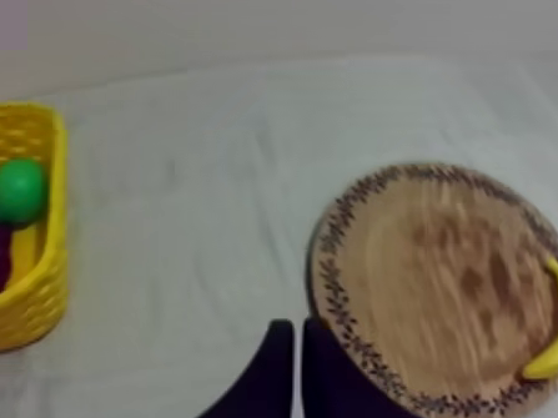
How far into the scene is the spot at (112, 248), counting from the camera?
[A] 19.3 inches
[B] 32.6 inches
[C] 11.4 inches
A
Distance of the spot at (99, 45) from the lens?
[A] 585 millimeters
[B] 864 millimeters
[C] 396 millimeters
A
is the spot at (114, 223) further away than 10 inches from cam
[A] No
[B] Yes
B
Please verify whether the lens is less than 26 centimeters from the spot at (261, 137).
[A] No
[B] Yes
A
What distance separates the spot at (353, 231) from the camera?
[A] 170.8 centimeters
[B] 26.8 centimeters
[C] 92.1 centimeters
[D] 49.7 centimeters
D
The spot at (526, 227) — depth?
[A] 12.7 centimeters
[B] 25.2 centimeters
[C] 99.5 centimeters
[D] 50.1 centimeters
D
